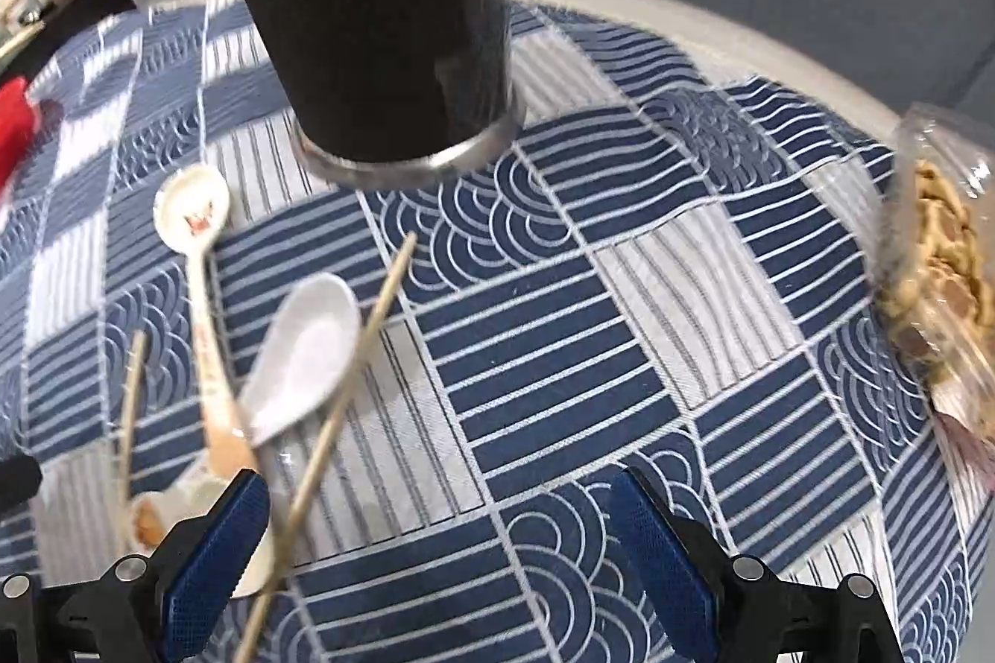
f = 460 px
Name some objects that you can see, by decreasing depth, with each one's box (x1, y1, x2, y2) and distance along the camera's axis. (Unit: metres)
wooden chopstick: [117, 328, 148, 518]; 0.177 m
white ceramic spoon: [128, 273, 361, 597]; 0.144 m

